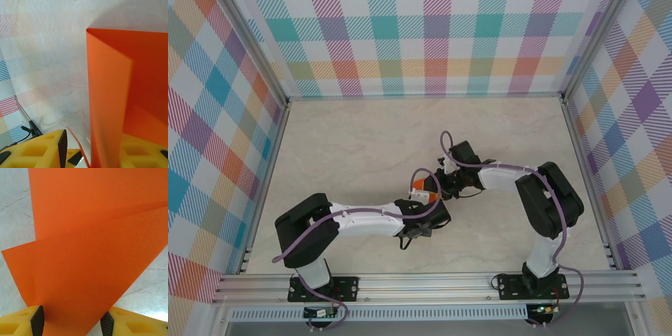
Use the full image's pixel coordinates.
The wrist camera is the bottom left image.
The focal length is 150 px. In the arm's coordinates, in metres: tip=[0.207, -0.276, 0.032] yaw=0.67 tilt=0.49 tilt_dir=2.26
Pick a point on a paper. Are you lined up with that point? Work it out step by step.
Paper: at (95, 250)
Going straight down, the gripper lands at: (72, 313)
Gap right in the image ≈ 0.015 m
Gap up in the image ≈ 0.039 m
Image right, in the arm's axes = (cos(yaw), sin(yaw)) = (cos(0.67), sin(0.67)) = (0.784, 0.621)
Image up, in the arm's axes = (-sin(yaw), cos(yaw)) = (-0.621, 0.784)
Move = gap right × image right + gap up × image up = 0.015 × (0.784, 0.621) + 0.039 × (-0.621, 0.784) = (-0.012, 0.040) m
New position = tip + move = (0.207, -0.276) + (-0.012, 0.040) = (0.195, -0.236) m
Distance to move = √((-0.012)² + 0.040²) = 0.042 m
Lined up (within 0.02 m)? 0.042 ≥ 0.02, so no
